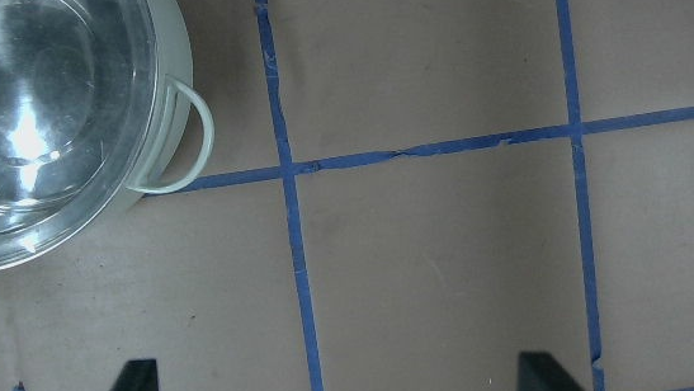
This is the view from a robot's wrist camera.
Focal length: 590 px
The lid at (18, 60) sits 0.36 m from the gripper's fingertips.
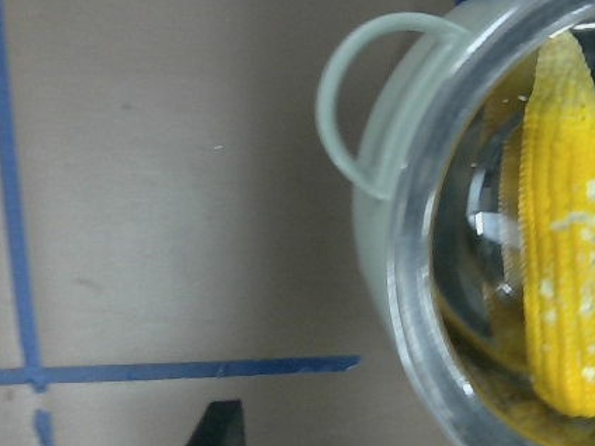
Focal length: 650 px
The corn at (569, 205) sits 0.15 m from the gripper's fingertips.
